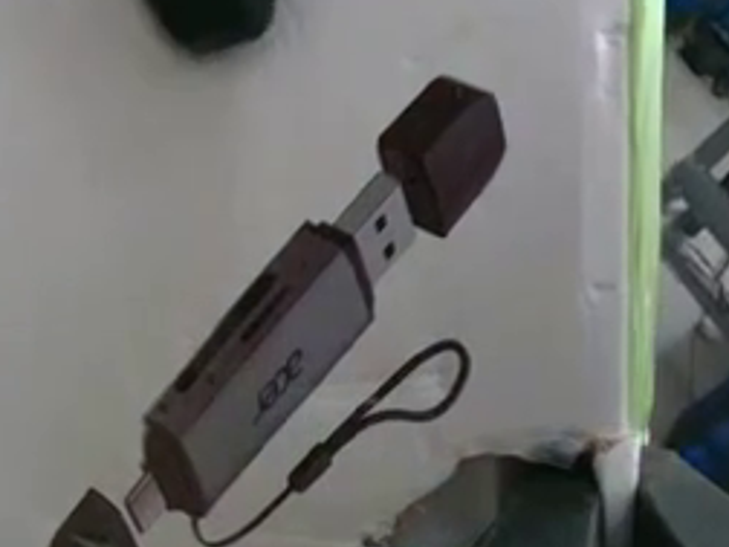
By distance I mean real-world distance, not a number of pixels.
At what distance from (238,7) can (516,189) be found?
3.5cm

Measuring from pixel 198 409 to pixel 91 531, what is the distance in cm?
2.1

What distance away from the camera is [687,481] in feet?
0.296

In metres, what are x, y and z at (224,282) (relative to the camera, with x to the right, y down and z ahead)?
(-0.015, 0.001, 0.112)

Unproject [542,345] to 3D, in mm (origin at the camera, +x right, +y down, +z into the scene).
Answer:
(19, 8, 98)

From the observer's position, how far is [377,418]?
0.344 feet

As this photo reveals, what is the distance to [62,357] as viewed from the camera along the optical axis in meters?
0.120

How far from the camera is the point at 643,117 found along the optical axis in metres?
0.097

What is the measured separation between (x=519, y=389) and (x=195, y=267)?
1.58 inches

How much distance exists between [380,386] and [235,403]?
0.058 feet

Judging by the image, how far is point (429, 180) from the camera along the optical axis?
10.3cm

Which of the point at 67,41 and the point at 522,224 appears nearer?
the point at 522,224

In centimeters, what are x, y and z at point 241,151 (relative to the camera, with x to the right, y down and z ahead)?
(-1.3, -1.3, 11.1)

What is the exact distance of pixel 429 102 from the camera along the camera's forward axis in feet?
0.337

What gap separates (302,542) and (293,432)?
0.013m

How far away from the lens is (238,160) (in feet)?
0.365

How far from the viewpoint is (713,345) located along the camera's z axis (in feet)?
10.125

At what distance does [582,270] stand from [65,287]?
0.204 ft

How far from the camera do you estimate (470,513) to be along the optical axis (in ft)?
0.330
